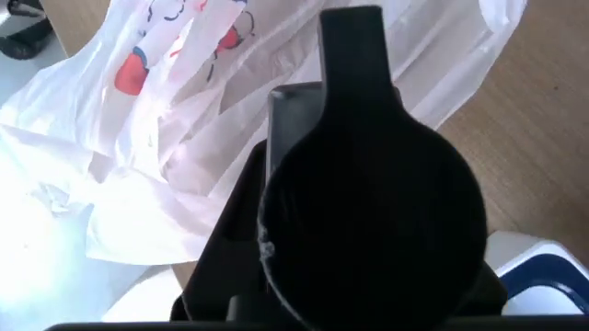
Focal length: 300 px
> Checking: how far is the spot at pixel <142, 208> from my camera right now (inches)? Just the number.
7.2
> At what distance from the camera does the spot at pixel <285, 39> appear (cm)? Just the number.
26.5
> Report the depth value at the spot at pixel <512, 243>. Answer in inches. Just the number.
6.9
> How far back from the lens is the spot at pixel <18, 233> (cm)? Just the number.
118.8
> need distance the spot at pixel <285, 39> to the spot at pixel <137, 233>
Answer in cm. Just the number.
19.4
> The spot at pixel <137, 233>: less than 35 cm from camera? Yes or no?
yes
